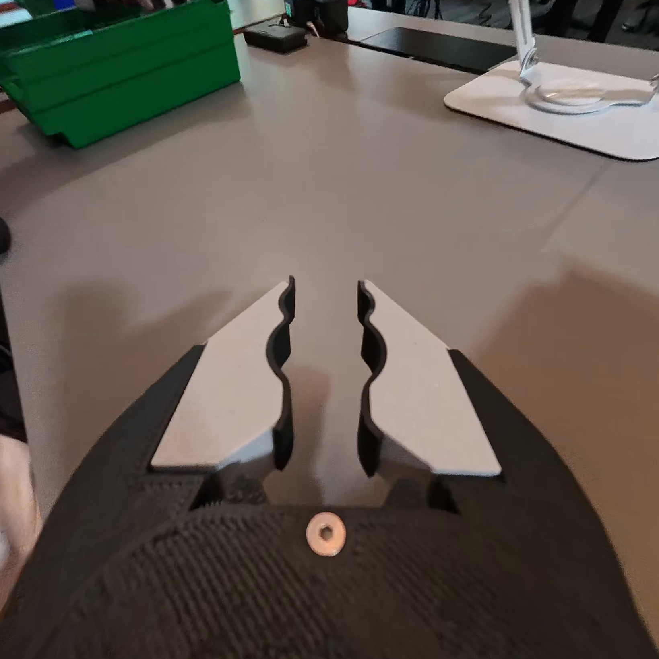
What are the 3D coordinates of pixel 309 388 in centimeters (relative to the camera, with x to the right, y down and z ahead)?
(-1.2, 3.4, 19.2)

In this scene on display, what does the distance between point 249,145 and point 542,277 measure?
1.095 feet

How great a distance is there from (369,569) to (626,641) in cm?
3.4

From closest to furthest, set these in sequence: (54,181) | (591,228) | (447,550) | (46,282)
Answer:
(447,550)
(591,228)
(46,282)
(54,181)

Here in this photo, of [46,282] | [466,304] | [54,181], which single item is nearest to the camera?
[466,304]

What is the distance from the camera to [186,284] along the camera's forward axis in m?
0.250

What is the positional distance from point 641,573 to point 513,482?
131 millimetres

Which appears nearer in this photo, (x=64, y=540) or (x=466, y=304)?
(x=64, y=540)

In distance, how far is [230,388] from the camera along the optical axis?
0.081 meters

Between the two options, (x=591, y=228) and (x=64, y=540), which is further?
(x=591, y=228)

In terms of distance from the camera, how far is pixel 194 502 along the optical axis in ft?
0.196

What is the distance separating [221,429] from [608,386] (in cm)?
20.0

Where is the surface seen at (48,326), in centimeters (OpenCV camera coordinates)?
(-20.8, -0.3, 24.0)

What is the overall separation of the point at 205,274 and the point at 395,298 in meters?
0.148

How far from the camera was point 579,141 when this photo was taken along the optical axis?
0.296m

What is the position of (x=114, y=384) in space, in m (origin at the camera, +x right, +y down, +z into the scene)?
(-0.136, 0.034, 0.207)

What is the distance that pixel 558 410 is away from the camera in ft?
0.560

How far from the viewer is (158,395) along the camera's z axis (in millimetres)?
79

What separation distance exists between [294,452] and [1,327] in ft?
4.936

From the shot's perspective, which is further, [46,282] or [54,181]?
[54,181]

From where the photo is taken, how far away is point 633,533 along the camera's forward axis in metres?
0.141

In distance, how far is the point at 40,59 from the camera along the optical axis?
0.327 m

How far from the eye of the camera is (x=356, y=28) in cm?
58.5
